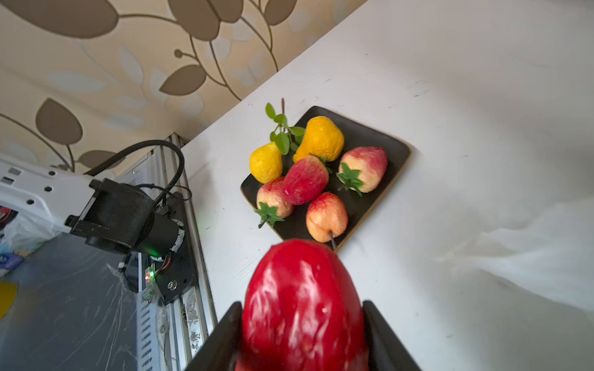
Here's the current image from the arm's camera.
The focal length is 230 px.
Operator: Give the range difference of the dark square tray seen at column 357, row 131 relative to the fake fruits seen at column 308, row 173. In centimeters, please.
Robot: 5.2 centimetres.
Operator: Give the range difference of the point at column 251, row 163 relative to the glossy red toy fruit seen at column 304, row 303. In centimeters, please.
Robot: 28.5 centimetres.
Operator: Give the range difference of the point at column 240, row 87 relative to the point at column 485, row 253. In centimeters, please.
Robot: 38.9 centimetres.
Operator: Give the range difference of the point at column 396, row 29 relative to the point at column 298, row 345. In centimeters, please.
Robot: 39.0 centimetres.
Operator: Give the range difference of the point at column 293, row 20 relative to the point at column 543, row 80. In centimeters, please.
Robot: 28.4 centimetres.
